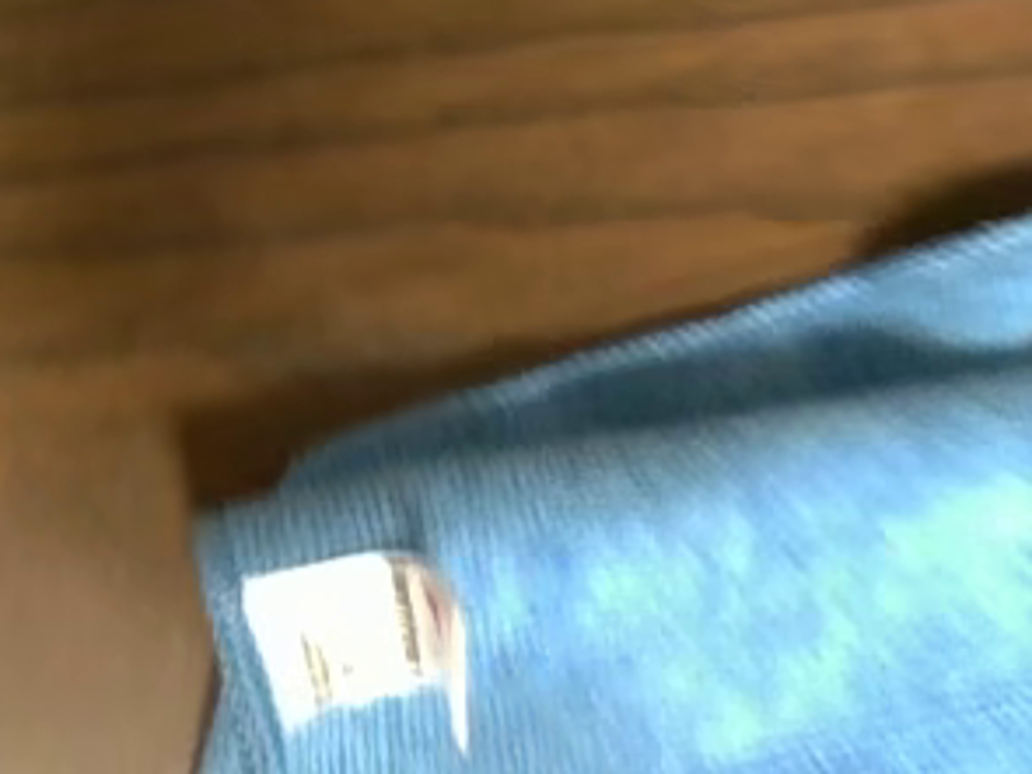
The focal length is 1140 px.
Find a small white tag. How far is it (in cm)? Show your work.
Location: (355, 618)
Opposite edges: (258, 658), (465, 651)
Size in pixels = sqrt((465 - 258)^2 + (658 - 651)^2) = 207 px
True size ≈ 2.9 cm
Depth = focal length * true size / size in pixels = 1140 * 2.9 / 207 = 16.0 cm
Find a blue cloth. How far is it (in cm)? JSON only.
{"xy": [1002, 569], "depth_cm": 18.2}
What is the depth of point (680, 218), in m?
0.188
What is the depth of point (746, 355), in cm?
18.6
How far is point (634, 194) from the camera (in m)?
0.186
